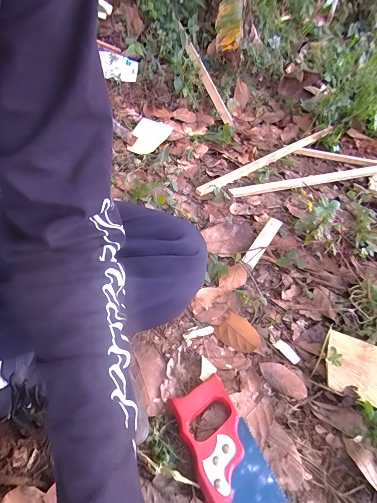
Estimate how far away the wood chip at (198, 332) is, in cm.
51.8
